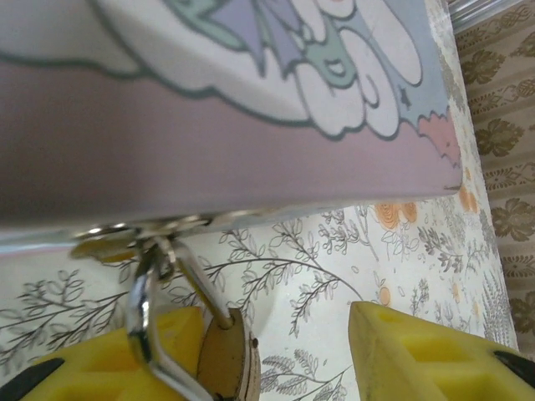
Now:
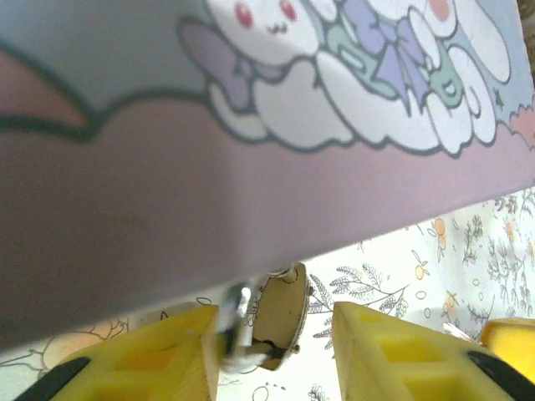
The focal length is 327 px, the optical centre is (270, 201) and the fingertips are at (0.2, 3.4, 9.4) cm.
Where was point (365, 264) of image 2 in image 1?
[298, 350]
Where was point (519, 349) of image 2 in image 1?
out of view
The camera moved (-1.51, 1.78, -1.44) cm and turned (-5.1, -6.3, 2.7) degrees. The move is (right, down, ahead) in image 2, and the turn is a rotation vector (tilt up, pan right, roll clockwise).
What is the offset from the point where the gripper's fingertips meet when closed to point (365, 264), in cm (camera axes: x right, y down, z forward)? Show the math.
Same point in image 1: (298, 350)
Lens distortion: small
Corrected for the turn = (298, 350) rotated by (5.1, 6.3, -2.7) degrees = (339, 316)
Parallax in y = 316 - 264 = 52 px
Pixels from centre = 316 - 201 = 115 px
Depth = (focal length * move down - pixels from centre * move ahead) / parallax = (327 * 1.78 - 115 * (-1.44)) / 52 = (582.06 - (-165.6)) / 52 = 747.66 / 52 = 14.4 cm
Right of the camera = (x - centre x) * depth / focal length = (365 - 270) * 14.4 / 327 = 4.2 cm
Down from the camera = (y - centre y) * depth / focal length = (264 - 201) * 14.4 / 327 = 2.8 cm
From the fingertips = (right, down, depth) - fingertips = (4.2, 2.8, 14.4) - (0.2, 3.4, 9.4) = (4.0, -0.6, 5.0) cm
Between the fingers? no
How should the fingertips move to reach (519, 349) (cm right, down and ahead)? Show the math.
Same point in image 1: out of view, so can't triangulate
Estimated depth: about 12.3 cm
Right of the camera: about 9.5 cm
Down from the camera: about 5.7 cm
From the fingertips = (right, down, depth) - fingertips = (9.5, 5.7, 12.3) - (0.2, 3.4, 9.4) = (9.3, 2.3, 2.9) cm
Between the fingers? no
